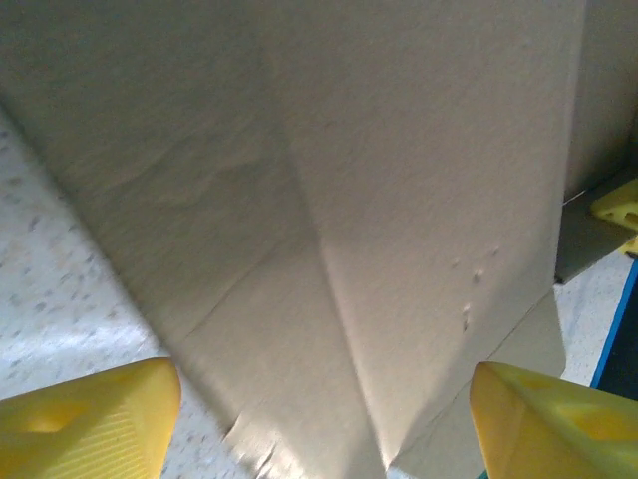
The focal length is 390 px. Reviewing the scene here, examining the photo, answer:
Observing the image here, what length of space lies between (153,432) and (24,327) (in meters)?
0.08

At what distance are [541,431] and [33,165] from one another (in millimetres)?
149

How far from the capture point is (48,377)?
0.454 feet

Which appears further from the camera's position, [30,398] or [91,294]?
[91,294]

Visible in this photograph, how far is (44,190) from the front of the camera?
0.12m

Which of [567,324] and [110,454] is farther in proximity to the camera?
[567,324]

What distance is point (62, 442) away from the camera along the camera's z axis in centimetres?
5.8

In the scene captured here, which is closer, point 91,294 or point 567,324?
point 91,294

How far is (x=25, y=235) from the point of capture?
12.3 cm

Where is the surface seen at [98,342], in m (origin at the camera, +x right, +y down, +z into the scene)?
(-0.083, 0.039, 0.145)

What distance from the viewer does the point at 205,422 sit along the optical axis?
18.3 centimetres

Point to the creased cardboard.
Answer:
(330, 199)

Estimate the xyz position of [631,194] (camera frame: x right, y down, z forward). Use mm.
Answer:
(225, -32, 277)

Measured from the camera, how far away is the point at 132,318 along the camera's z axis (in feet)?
0.49

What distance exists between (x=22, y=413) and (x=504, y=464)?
3.56 inches

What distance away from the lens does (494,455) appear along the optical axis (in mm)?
81

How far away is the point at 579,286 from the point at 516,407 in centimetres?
41.7

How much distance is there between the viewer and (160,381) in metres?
0.09
